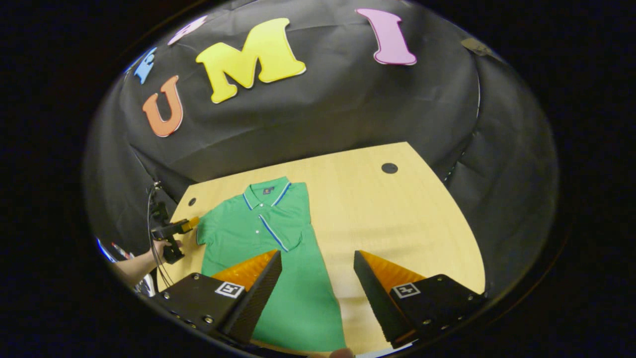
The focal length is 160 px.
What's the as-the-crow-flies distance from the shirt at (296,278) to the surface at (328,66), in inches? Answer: 25.1
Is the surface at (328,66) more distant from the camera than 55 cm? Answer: No.
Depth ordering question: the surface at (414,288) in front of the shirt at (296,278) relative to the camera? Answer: Yes.
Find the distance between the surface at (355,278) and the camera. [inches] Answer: 10.6
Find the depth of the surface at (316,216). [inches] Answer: 16.2
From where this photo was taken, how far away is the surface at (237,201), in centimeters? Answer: 50.4
